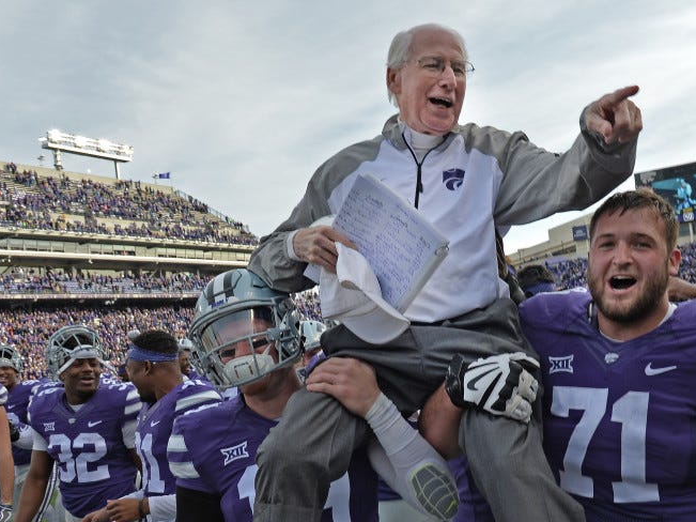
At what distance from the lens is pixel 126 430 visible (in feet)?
17.0

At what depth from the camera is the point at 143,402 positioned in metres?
5.01

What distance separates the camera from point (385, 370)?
2.00 metres

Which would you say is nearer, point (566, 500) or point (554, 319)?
point (566, 500)

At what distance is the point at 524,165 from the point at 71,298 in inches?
1563

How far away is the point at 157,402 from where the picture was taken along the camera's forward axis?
4.58 meters

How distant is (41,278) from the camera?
125 ft

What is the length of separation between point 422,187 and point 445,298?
1.21ft

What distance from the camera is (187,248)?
48498mm

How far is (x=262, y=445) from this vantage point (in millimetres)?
1890

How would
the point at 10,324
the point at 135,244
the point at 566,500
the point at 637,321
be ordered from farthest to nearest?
1. the point at 135,244
2. the point at 10,324
3. the point at 637,321
4. the point at 566,500

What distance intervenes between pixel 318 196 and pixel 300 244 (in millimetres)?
276

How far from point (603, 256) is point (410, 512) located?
249cm

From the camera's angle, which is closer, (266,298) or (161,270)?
(266,298)

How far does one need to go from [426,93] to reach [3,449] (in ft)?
17.2

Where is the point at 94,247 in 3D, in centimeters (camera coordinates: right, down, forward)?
(-1548, -82, 4306)

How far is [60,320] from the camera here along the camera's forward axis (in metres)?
36.4

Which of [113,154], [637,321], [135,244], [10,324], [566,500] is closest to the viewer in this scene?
[566,500]

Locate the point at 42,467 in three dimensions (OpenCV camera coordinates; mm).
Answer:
(-2307, 1561, 5299)

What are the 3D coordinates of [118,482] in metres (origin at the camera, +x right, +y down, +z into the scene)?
(-1.66, 1.61, 5.09)

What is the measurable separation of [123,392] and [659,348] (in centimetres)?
421

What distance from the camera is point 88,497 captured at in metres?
5.07

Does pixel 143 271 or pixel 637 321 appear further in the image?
pixel 143 271
